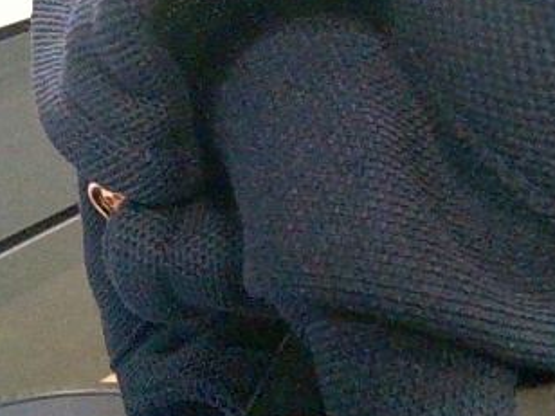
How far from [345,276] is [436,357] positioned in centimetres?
1.1

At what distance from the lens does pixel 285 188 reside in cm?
6.7

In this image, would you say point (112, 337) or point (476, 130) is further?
point (112, 337)

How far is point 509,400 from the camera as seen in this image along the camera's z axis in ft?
0.21

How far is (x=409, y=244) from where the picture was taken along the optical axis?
6.4 cm

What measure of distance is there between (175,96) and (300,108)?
0.01 meters

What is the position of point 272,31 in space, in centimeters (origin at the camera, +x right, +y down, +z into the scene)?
(0.0, -1.7, 6.8)

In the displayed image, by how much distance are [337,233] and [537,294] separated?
1.9 centimetres

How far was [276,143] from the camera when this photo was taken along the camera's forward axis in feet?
0.22

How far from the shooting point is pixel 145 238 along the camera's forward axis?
8.0 centimetres

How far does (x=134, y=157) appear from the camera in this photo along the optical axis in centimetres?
7.4

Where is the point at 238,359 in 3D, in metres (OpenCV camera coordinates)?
(-0.005, 0.019, 0.095)

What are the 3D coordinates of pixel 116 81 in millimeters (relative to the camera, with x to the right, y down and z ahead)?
(-16, -12, 70)

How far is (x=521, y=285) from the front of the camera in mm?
65

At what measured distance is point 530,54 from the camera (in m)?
0.06

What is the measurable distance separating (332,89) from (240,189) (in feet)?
0.05

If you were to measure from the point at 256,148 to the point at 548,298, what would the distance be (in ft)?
0.10

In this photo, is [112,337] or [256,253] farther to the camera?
[112,337]

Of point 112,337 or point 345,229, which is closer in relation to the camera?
point 345,229

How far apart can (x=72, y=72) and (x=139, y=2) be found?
0.01 meters

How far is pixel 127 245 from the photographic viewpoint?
8.2cm
